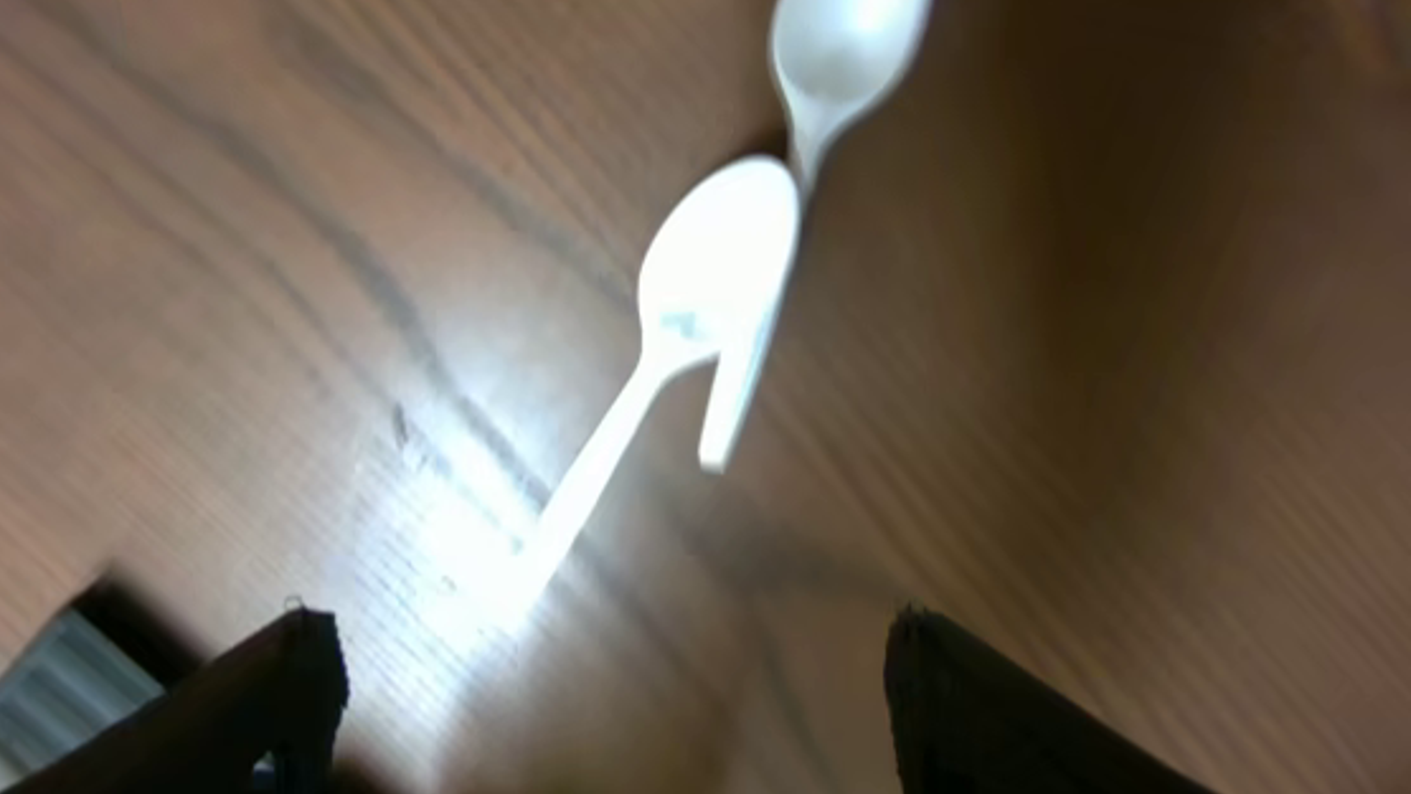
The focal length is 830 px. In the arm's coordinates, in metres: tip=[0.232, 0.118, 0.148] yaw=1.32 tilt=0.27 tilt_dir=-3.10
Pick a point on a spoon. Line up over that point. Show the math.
Spoon: at (714, 270)
Spot straight below the gripper: (644, 375)
Gap right in the picture ≈ 0.019 m
Gap up in the picture ≈ 0.033 m
Picture right, in the arm's axes = (cos(yaw), sin(yaw)) = (cos(1.32), sin(1.32)) = (0.248, 0.969)
Picture up, in the arm's axes = (-sin(yaw), cos(yaw)) = (-0.969, 0.248)
Move = gap right × picture right + gap up × picture up = 0.019 × (0.248, 0.969) + 0.033 × (-0.969, 0.248) = (-0.027, 0.027) m
New position = tip + move = (0.232, 0.118) + (-0.027, 0.027) = (0.205, 0.145) m
Distance to move = √((-0.027)² + 0.027²) = 0.038 m
Lined up before moving (within 0.02 m)? 0.038 ≥ 0.02, so no
